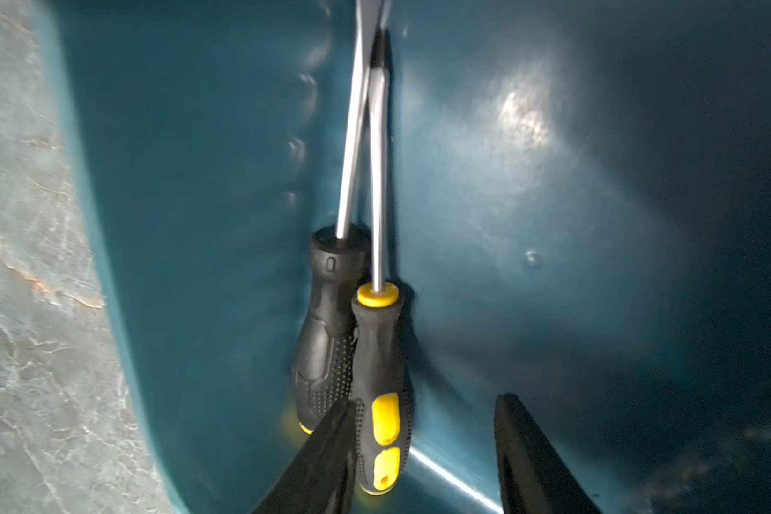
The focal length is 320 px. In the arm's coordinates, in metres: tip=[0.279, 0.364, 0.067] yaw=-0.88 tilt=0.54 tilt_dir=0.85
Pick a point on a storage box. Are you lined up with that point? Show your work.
Storage box: at (198, 166)
Where the gripper would land: (442, 392)
Gap right in the picture ≈ -0.055 m
Gap up in the picture ≈ 0.066 m
Picture right, in the arm's axes = (cos(yaw), sin(yaw)) = (cos(-0.88), sin(-0.88)) = (0.637, -0.771)
Picture up, in the arm's axes = (-sin(yaw), cos(yaw)) = (0.771, 0.637)
Move = gap right * picture right + gap up * picture up = -0.055 * (0.637, -0.771) + 0.066 * (0.771, 0.637) = (0.016, 0.084) m
New position = tip + move = (0.279, 0.364) + (0.016, 0.084) = (0.295, 0.448) m
Distance to move = sqrt(0.016^2 + 0.084^2) = 0.086 m
Lined up (within 0.02 m)? 0.086 >= 0.02, so no
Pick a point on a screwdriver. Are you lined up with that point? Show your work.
Screwdriver: at (379, 360)
Where the gripper would land: (442, 392)
Gap right in the picture ≈ -0.021 m
Gap up in the picture ≈ 0.015 m
Picture right, in the arm's axes = (cos(yaw), sin(yaw)) = (cos(-0.88), sin(-0.88)) = (0.637, -0.771)
Picture up, in the arm's axes = (-sin(yaw), cos(yaw)) = (0.771, 0.637)
Move = gap right * picture right + gap up * picture up = -0.021 * (0.637, -0.771) + 0.015 * (0.771, 0.637) = (-0.002, 0.026) m
New position = tip + move = (0.279, 0.364) + (-0.002, 0.026) = (0.277, 0.390) m
Distance to move = sqrt((-0.002)^2 + 0.026^2) = 0.026 m
Lined up (within 0.02 m)? 0.026 >= 0.02, so no
